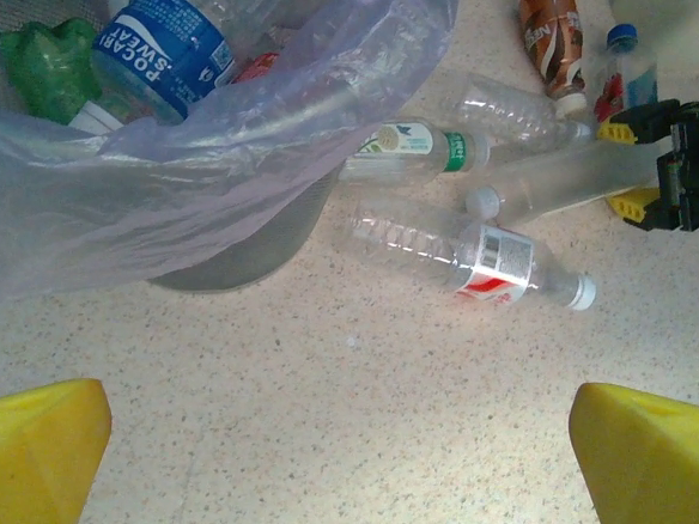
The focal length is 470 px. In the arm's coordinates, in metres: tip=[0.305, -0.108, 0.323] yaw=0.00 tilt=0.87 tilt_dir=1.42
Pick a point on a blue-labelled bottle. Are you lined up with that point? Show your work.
Blue-labelled bottle: at (164, 53)
Going straight down, the gripper lands at: (271, 420)
Gap right in the picture ≈ -0.072 m
Gap up in the picture ≈ 0.166 m
Picture right, in the arm's axes = (cos(yaw), sin(yaw)) = (cos(0.00), sin(0.00)) = (1.000, 0.000)
Picture up, in the arm's axes = (-sin(yaw), cos(yaw)) = (0.000, 1.000)
Move = gap right × picture right + gap up × picture up = -0.072 × (1.000, 0.000) + 0.166 × (0.000, 1.000) = (-0.072, 0.166) m
Goal = tip + move = (0.305, -0.108) + (-0.072, 0.166) = (0.233, 0.058) m
Length of the move = √((-0.072)² + 0.166²) = 0.181 m
Lined up (within 0.02 m)? 0.181 ≥ 0.02, so no
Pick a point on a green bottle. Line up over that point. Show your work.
Green bottle: at (49, 64)
Going straight down, the gripper lands at: (271, 420)
Gap right in the picture ≈ -0.157 m
Gap up in the picture ≈ 0.204 m
Picture right, in the arm's axes = (cos(yaw), sin(yaw)) = (cos(0.00), sin(0.00)) = (1.000, 0.000)
Picture up, in the arm's axes = (-sin(yaw), cos(yaw)) = (0.000, 1.000)
Move = gap right × picture right + gap up × picture up = -0.157 × (1.000, 0.000) + 0.204 × (0.000, 1.000) = (-0.157, 0.204) m
Goal = tip + move = (0.305, -0.108) + (-0.157, 0.204) = (0.148, 0.096) m
Length of the move = √((-0.157)² + 0.204²) = 0.257 m
Lined up before the move (within 0.02 m)? 0.257 ≥ 0.02, so no
